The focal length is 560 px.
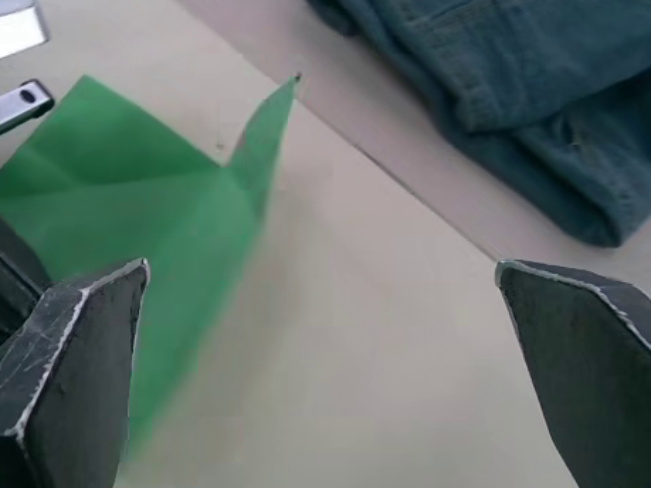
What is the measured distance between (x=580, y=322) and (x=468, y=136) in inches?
10.95

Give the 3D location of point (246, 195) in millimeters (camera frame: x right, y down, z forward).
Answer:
(-36, -22, 249)

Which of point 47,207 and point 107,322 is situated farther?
point 47,207

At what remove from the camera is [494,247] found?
0.30 m

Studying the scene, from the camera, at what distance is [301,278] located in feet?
0.81

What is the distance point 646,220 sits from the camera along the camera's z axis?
33.6 cm

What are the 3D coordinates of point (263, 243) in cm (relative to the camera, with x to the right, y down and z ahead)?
(-2.8, -0.1, 24.9)

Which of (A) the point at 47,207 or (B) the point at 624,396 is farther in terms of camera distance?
(A) the point at 47,207

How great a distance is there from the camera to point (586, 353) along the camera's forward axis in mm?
80

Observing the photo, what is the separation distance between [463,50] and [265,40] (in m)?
0.13

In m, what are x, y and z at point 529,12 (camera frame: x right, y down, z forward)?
(0.139, -0.158, 0.377)

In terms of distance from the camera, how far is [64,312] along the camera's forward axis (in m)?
0.07

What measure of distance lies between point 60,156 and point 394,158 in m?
0.18

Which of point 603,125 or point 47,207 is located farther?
point 603,125

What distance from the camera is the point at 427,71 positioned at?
354 millimetres

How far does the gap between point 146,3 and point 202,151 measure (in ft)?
0.43

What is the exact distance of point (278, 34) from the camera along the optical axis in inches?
13.69

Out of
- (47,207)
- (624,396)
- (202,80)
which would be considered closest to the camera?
(624,396)

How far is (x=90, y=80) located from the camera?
25.3 cm

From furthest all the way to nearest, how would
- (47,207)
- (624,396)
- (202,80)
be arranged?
(202,80), (47,207), (624,396)

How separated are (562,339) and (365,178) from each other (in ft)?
0.71

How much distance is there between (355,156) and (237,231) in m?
0.10

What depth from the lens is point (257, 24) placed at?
1.136ft
